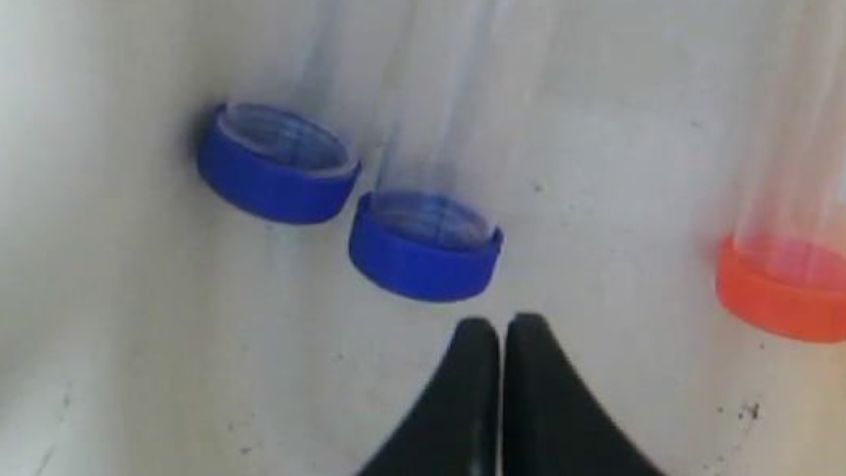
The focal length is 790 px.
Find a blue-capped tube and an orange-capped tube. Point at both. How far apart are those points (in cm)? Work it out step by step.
Blue-capped tube: pixel (425, 244), depth ~ 16.8 cm
Orange-capped tube: pixel (797, 286), depth ~ 17.8 cm
Difference across the image ~ 8.3 cm
Depth difference = 17.8 - 16.8 = 1.0 cm
Distance = sqrt(difference across the image**2 + depth difference**2) = sqrt(8.3**2 + 1.0**2) = 8.4 cm
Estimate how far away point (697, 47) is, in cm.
18.4
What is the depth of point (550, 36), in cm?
18.3
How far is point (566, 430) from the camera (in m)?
0.084
